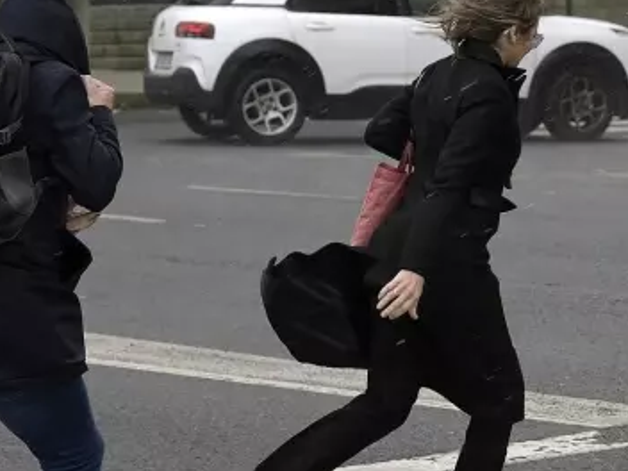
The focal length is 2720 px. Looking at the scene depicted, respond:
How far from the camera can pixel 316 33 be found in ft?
75.3

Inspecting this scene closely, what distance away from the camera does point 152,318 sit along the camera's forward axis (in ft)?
39.7

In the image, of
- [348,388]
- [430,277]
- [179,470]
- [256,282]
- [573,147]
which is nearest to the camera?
[430,277]

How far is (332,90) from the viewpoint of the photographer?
22.9 metres

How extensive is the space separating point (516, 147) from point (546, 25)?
16184 mm

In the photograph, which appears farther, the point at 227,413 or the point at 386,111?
the point at 227,413

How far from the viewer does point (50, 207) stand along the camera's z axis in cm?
584

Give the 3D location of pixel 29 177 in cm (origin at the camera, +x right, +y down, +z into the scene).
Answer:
(-60, -12, 571)

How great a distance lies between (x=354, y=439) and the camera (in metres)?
6.94

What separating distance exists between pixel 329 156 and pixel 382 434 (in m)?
14.4

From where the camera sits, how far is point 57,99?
5.76 m

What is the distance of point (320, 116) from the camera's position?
23.0 meters

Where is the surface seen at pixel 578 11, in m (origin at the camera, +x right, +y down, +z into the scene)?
(3.20, -2.70, 32.68)

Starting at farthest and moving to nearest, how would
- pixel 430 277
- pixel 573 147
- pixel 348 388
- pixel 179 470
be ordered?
pixel 573 147
pixel 348 388
pixel 179 470
pixel 430 277

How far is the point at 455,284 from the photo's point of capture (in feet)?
22.2

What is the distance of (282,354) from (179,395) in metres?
1.15

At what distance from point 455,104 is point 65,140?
1.33 m

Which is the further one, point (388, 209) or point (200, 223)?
point (200, 223)

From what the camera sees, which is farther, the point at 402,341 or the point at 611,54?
the point at 611,54

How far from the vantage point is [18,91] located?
5708mm

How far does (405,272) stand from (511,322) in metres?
5.28

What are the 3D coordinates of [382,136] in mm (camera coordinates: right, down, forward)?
(177, -255, 6982)

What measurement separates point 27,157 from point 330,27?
17.4m
